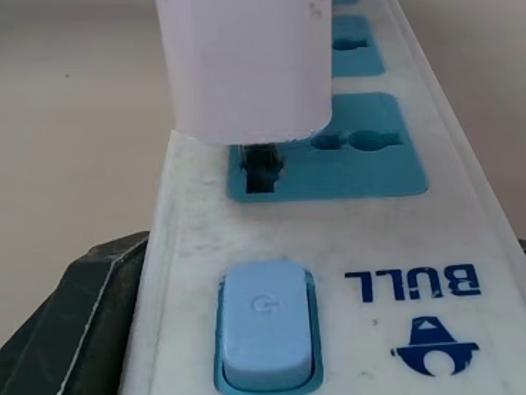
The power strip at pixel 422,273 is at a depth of 7.5 centimetres.
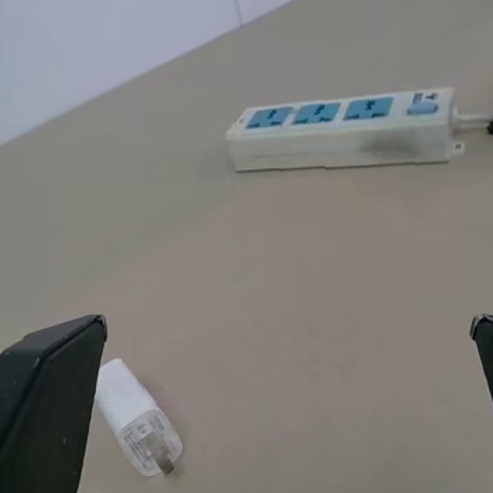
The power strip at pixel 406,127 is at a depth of 39.2 centimetres.
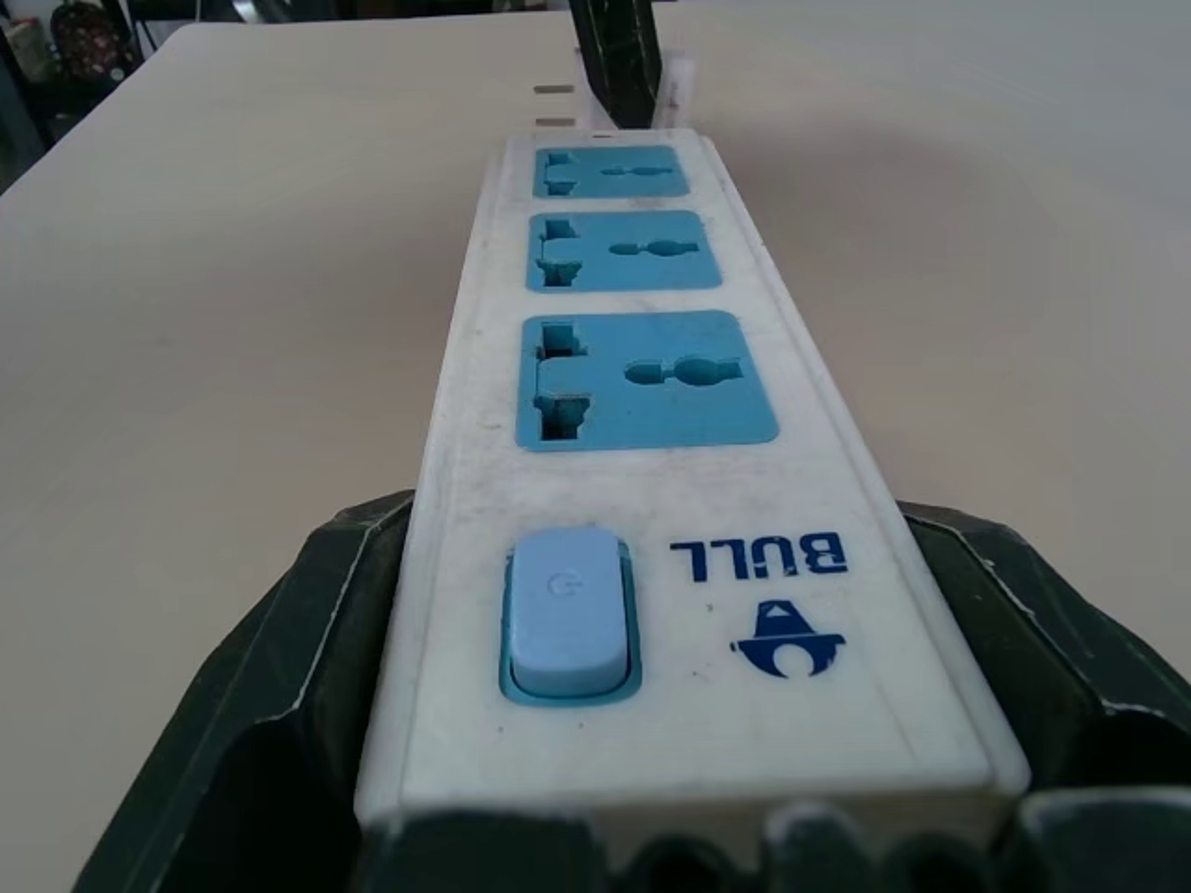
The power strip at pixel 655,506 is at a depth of 8.1 centimetres.
